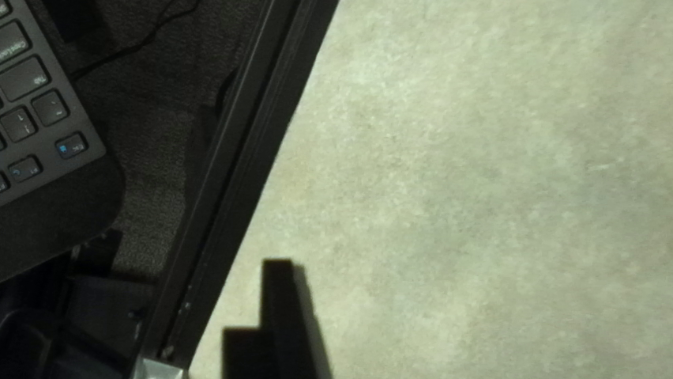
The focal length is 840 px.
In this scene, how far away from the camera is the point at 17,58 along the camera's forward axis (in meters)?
0.41

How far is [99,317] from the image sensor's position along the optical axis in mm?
1191

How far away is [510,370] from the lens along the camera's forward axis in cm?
33.4

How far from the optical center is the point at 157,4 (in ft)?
3.72

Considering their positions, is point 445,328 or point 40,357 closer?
point 445,328

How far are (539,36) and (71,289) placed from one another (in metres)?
1.07

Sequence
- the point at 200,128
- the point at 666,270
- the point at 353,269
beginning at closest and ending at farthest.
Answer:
1. the point at 353,269
2. the point at 666,270
3. the point at 200,128

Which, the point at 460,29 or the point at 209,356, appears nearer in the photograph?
the point at 460,29

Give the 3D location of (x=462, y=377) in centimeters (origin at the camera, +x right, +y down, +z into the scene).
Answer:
(4.7, 7.2, 33.2)

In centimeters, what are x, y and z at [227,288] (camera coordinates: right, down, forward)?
(-3.9, 3.6, 30.2)

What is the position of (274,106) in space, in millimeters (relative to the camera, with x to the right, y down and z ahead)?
(-21, -27, 282)

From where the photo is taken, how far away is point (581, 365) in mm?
339

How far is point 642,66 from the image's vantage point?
29.9cm

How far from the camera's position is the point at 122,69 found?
1.16 m

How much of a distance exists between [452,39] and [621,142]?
0.231 ft

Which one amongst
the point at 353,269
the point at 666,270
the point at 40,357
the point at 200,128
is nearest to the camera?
the point at 353,269

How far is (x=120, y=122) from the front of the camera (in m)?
1.18

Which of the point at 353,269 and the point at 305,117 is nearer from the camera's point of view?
the point at 305,117

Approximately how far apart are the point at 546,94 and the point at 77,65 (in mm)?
949

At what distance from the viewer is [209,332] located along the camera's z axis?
30.6 centimetres

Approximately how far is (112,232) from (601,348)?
3.261ft

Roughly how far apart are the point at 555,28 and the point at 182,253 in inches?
5.61
